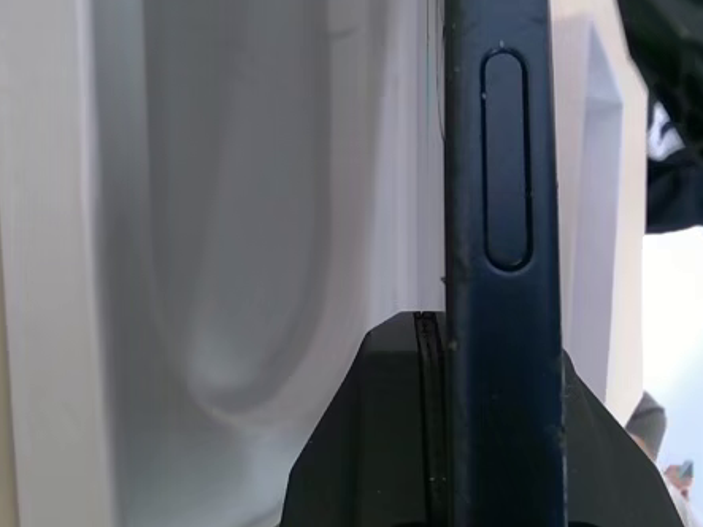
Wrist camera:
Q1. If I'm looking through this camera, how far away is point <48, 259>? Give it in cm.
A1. Looks like 9.8 cm.

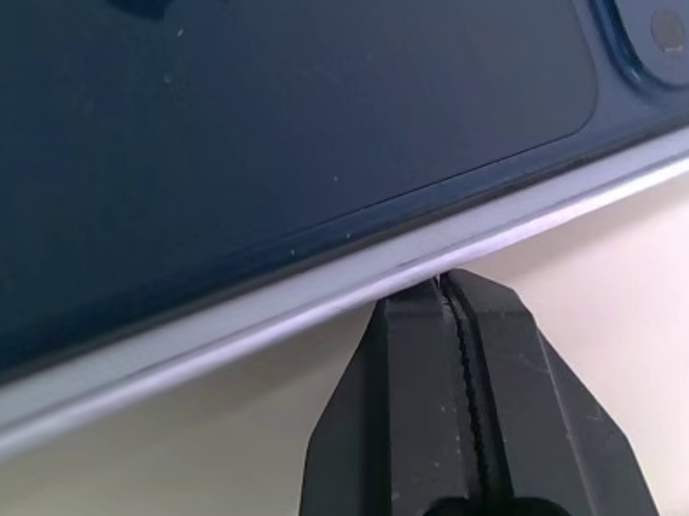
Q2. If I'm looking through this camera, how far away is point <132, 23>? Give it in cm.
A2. Looks like 7.7 cm.

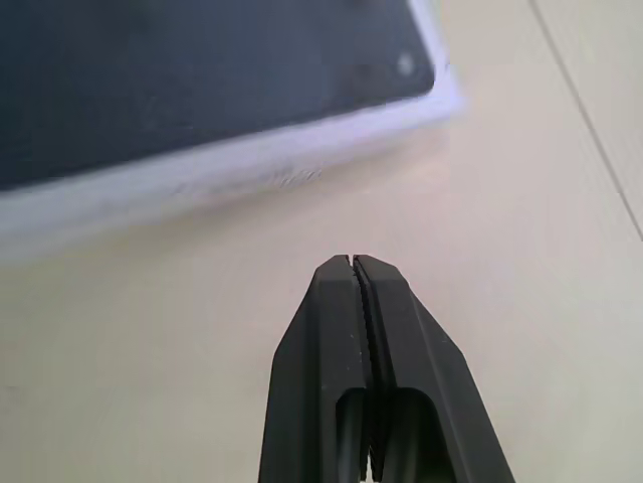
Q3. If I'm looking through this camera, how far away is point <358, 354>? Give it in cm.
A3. Looks like 6.3 cm.

